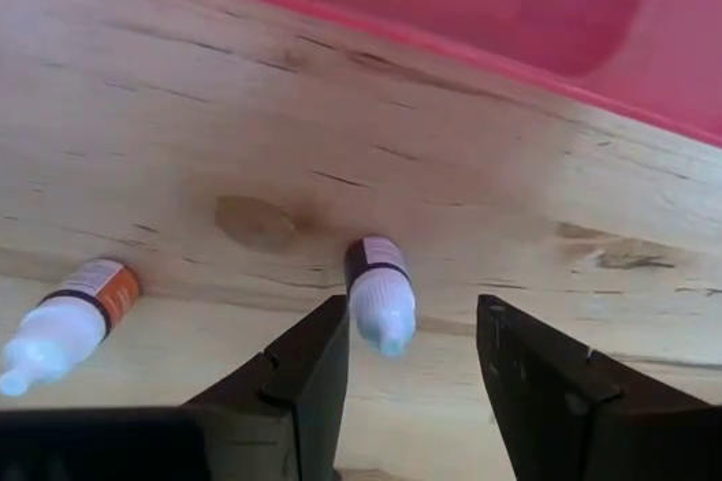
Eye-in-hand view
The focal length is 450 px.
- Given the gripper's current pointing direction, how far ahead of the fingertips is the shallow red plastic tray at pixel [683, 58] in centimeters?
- 4.7 cm
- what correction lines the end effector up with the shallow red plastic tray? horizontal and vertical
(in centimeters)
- right by 8.2 cm / up by 6.0 cm
